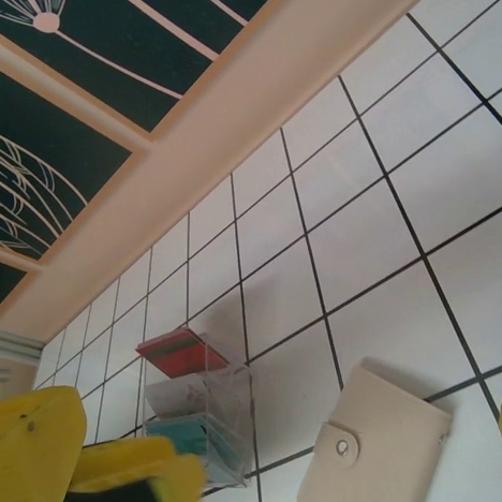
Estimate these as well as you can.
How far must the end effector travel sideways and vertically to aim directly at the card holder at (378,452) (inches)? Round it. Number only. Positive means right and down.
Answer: 2, 7
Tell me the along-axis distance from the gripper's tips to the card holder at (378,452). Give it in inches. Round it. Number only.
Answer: 5
